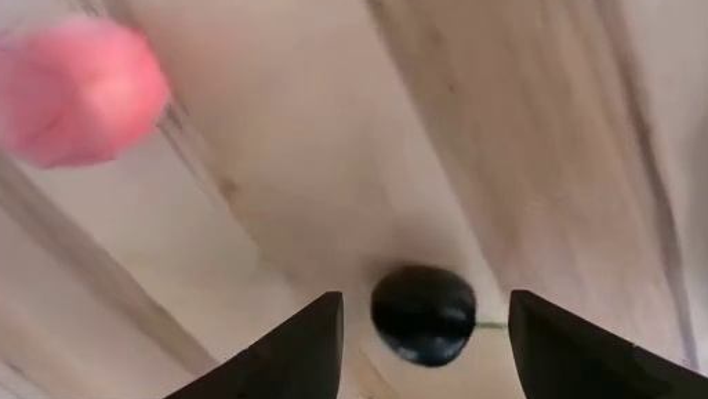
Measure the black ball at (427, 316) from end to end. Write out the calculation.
True size ≈ 2.7 cm
Endpoints: (371, 316), (475, 316)
Apparent size = 475 − 371 = 104 px
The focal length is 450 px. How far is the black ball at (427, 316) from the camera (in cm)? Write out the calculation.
Distance = focal length × true size ÷ apparent size = 450 × 2.7 ÷ 104 = 11.7 cm
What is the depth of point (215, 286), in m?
0.125
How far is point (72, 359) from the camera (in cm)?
14.1
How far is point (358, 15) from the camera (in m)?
0.085
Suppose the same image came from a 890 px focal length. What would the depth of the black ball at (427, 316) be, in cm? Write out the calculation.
Distance = focal length × true size ÷ apparent size = 890 × 2.7 ÷ 104 = 23.1 cm
